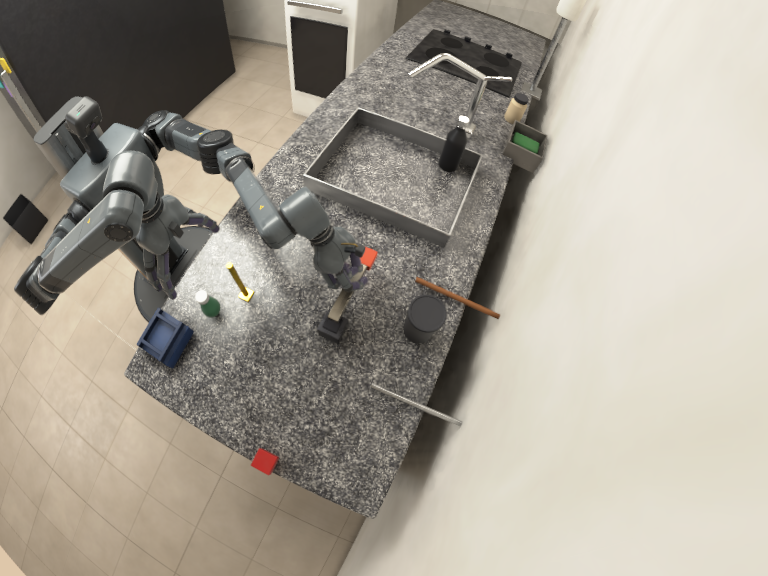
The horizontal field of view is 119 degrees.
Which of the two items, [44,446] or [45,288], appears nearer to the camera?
[45,288]

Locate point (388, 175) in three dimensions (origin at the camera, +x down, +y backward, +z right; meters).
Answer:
(-0.373, -1.189, 0.015)

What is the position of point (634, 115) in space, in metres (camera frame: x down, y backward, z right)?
(-0.318, -0.521, 0.462)

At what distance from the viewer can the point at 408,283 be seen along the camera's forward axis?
3.393 feet

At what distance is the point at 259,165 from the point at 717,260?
98.22 inches

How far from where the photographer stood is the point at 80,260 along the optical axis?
1.549 ft

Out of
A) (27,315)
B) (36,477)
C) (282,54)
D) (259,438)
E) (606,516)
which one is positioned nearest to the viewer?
(606,516)

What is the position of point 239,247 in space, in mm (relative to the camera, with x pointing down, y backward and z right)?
(-119, -1026, -424)

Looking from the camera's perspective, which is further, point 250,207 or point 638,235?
point 250,207

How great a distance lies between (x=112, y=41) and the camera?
1448 millimetres

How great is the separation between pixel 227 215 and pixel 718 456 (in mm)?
1206

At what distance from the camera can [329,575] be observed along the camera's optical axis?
138.9cm

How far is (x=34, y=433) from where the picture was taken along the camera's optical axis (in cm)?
140.2

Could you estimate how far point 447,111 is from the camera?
136.8cm

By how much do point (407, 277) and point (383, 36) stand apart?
2023mm

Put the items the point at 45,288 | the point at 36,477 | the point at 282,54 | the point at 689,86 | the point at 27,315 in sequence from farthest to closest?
the point at 282,54
the point at 27,315
the point at 36,477
the point at 45,288
the point at 689,86

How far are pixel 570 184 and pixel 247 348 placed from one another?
36.16 inches

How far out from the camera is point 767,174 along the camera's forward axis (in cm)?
18.5

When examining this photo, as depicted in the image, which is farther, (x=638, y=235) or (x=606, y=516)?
(x=638, y=235)

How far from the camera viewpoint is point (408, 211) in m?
1.136

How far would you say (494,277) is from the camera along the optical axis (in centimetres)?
132.3

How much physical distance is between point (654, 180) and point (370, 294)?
2.465ft

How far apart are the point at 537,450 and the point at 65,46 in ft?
8.487
